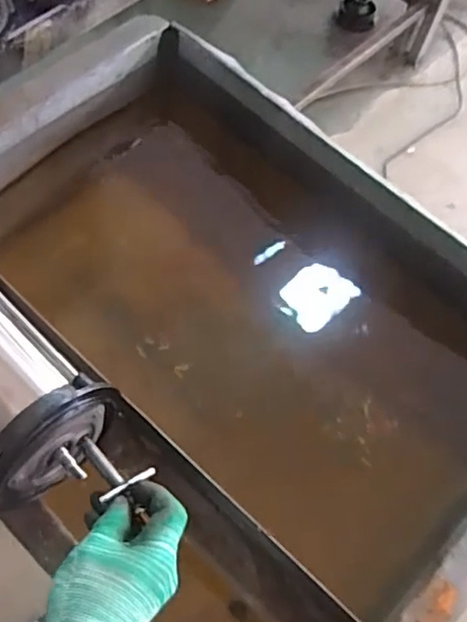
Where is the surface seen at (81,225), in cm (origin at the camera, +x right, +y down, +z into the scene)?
(-22.8, -11.6, 89.2)

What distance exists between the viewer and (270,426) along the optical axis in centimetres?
77.4

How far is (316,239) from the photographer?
88.5cm

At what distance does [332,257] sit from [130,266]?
0.292 m

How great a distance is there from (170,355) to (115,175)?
29.1 centimetres

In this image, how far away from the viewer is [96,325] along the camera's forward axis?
0.844m

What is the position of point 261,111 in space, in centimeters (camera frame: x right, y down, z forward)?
(3.1, -24.8, 83.3)

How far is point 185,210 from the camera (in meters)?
0.906

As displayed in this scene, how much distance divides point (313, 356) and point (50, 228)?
42.5cm

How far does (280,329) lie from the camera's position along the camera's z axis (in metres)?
0.850

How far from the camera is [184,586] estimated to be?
66.2 cm

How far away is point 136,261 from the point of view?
2.917 ft

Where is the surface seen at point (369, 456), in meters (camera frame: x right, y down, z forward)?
(0.172, 0.194, 0.756)

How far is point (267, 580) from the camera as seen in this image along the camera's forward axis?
1.659 feet

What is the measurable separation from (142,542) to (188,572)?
0.974 ft

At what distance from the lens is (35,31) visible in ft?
2.746
